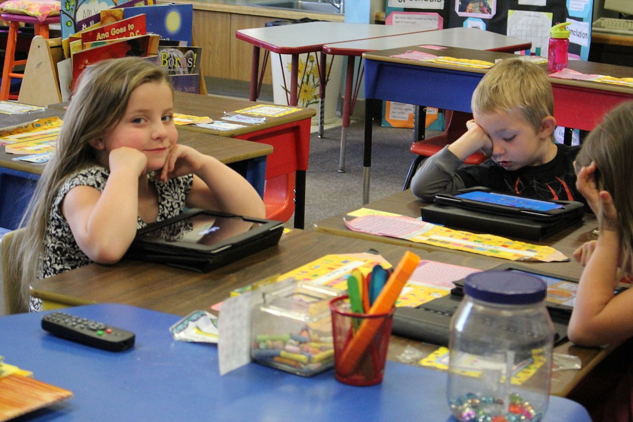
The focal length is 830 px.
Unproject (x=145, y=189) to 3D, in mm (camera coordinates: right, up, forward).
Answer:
(-362, 45, 1752)

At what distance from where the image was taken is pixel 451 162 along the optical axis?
208 cm

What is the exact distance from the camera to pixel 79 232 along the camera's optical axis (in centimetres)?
145

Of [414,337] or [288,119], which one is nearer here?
[414,337]

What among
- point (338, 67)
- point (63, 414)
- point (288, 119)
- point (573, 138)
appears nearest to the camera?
point (63, 414)

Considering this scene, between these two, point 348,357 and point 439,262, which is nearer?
point 348,357

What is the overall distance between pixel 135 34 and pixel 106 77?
6.00ft

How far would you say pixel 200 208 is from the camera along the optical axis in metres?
1.83

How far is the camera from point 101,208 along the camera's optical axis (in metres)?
1.45

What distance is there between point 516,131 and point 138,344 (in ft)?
4.14

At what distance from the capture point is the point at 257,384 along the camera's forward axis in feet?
3.10

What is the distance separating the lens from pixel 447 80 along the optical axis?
3.38m

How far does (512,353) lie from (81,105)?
105 centimetres

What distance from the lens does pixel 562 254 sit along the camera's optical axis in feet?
5.15

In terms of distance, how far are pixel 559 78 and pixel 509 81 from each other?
117cm

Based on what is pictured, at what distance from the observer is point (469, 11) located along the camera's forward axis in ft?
18.8

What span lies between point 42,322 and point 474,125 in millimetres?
1345

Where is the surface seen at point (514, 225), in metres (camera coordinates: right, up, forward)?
(0.40, -0.03, 1.67)

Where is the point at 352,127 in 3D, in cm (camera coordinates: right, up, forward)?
(26, 61, 599)

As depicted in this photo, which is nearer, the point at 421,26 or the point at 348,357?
the point at 348,357

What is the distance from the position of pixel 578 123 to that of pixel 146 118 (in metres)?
1.96

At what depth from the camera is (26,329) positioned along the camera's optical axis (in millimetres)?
1079

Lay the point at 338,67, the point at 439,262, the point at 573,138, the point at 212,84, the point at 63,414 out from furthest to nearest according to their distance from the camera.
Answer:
the point at 212,84
the point at 338,67
the point at 573,138
the point at 439,262
the point at 63,414
